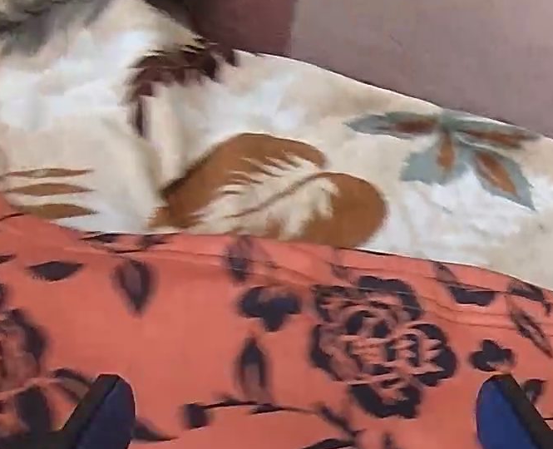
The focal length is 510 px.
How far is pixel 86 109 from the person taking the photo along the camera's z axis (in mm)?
323

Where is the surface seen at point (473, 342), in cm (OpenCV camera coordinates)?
(10.0, 6.0, 24.1)

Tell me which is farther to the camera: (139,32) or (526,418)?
(139,32)

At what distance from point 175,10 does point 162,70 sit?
155 millimetres

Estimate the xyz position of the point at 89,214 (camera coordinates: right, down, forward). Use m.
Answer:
(-0.104, -0.006, 0.271)

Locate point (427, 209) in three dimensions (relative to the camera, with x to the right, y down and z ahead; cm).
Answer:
(10.2, -1.0, 33.3)

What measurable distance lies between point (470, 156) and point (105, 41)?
0.959ft

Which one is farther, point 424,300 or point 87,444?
point 424,300

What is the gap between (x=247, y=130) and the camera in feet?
1.15

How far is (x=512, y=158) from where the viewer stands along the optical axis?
15.40 inches

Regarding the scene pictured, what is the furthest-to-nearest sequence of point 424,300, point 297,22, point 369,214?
point 297,22, point 369,214, point 424,300

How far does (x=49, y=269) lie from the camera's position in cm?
20.5

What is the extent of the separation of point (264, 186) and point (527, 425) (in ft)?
0.80

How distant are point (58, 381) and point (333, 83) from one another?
0.30m

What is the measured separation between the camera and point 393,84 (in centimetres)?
46.7

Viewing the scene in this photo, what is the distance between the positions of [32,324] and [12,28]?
275 mm

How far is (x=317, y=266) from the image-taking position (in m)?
0.24

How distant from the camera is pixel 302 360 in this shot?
0.21 metres

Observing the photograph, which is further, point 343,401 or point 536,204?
point 536,204

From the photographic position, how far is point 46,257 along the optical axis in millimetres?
209

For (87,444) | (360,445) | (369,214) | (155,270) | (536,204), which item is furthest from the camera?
(536,204)

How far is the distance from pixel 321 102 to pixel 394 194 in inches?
3.86

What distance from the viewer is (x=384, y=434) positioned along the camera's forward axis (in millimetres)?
195
